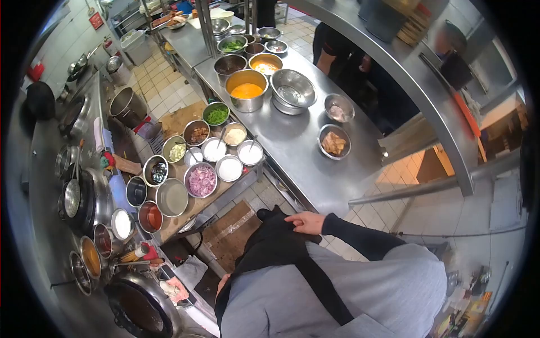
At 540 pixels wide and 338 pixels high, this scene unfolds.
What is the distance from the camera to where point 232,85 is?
31.53 inches

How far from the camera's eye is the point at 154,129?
4.681ft

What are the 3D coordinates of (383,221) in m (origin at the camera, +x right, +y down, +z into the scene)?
(1.254, 0.581, 1.540)

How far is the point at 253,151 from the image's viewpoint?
2.707 feet

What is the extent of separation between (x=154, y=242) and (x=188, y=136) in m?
0.610

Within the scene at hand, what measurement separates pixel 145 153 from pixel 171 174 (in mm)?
1050

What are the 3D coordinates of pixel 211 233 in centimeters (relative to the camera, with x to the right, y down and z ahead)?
(-51.6, 57.6, 139.8)

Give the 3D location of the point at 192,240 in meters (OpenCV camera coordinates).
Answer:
(-0.699, 0.650, 1.366)

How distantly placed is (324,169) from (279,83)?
0.456 m

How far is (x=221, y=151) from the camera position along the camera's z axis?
79.0cm

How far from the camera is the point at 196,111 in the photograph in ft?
5.516

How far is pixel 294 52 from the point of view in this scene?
115.4 cm

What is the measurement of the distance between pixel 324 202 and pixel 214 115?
702mm

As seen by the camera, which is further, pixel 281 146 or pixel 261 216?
pixel 261 216

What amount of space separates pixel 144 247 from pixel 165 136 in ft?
4.481

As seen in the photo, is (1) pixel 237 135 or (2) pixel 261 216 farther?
(2) pixel 261 216

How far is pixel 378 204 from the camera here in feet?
5.347

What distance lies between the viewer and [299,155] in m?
0.779

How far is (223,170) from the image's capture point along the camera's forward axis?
0.789 metres

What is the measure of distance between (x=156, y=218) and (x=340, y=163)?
1.012 meters
